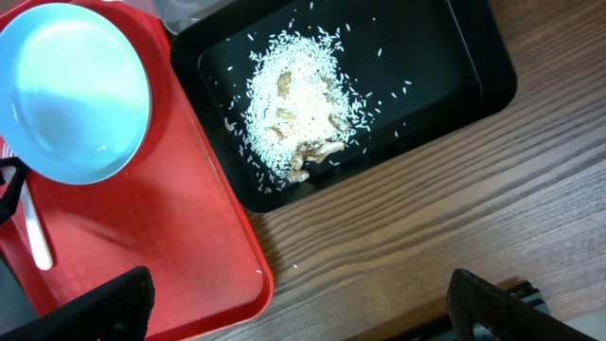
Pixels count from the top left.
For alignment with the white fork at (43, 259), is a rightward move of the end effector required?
no
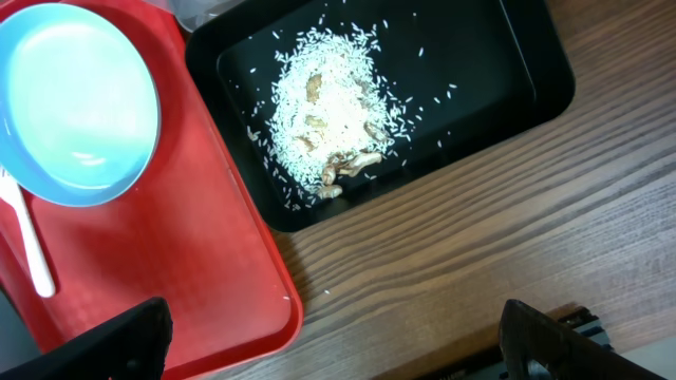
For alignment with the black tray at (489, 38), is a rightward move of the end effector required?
yes
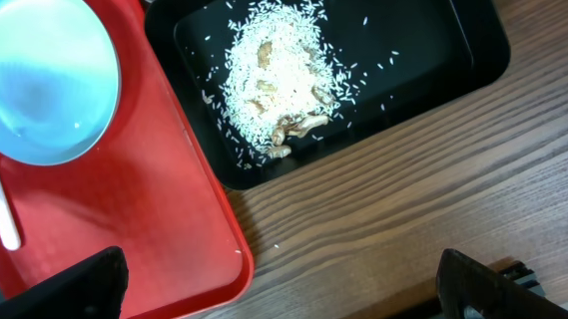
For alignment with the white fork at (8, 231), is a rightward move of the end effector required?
no
